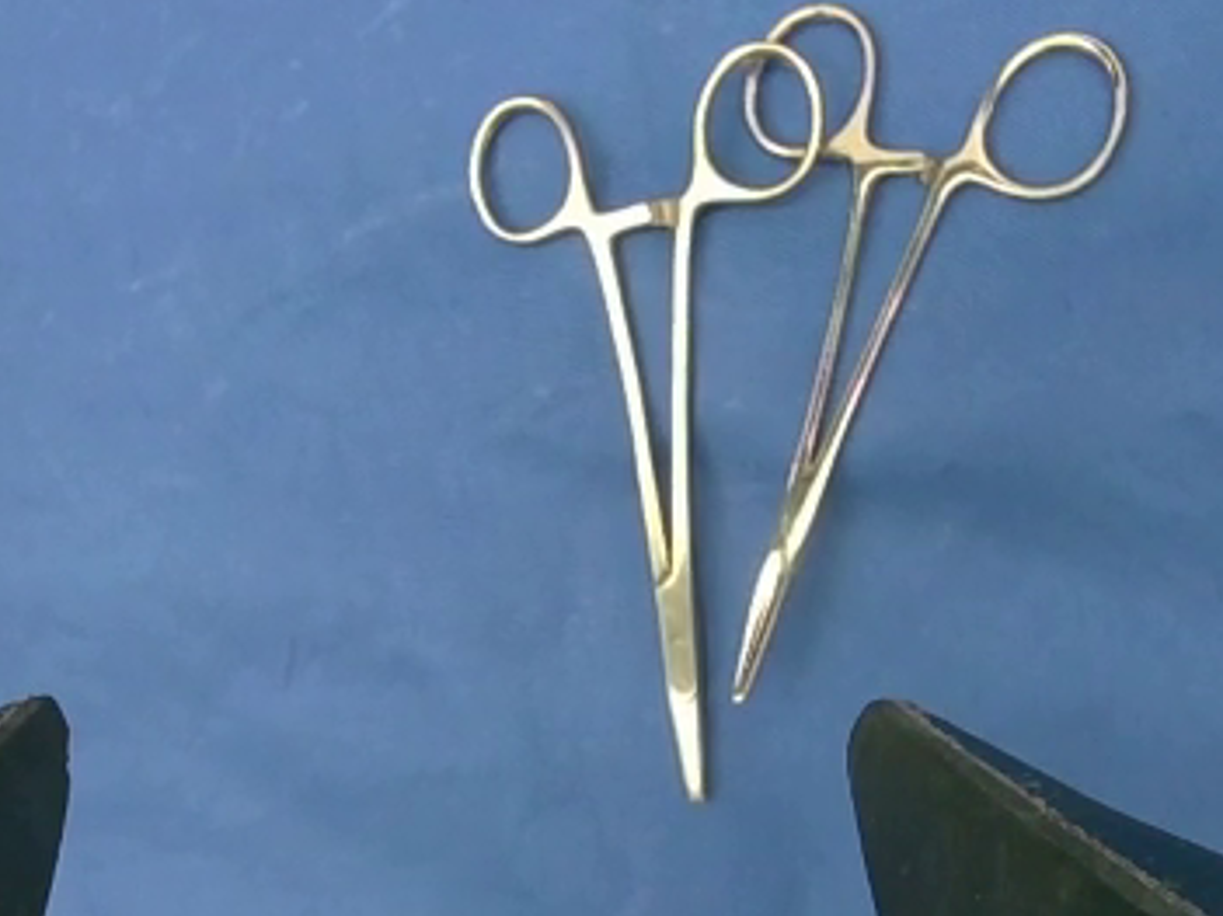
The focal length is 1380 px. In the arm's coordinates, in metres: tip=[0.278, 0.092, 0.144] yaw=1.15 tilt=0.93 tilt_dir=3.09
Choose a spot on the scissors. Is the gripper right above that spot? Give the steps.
Scissors: pixel (709, 189)
Where the gripper would land: (744, 642)
Gap right in the image: about -0.007 m
Gap up in the image: about 0.084 m
Image right, in the arm's axes = (cos(yaw), sin(yaw)) = (cos(1.15), sin(1.15)) = (0.408, 0.913)
Image up, in the arm's axes = (-sin(yaw), cos(yaw)) = (-0.913, 0.408)
Move = gap right * image right + gap up * image up = -0.007 * (0.408, 0.913) + 0.084 * (-0.913, 0.408) = (-0.080, 0.028) m
Goal = tip + move = (0.278, 0.092) + (-0.080, 0.028) = (0.198, 0.120) m
Distance to move = sqrt((-0.080)^2 + 0.028^2) = 0.085 m
Lined up (within 0.02 m)? 0.085 >= 0.02, so no
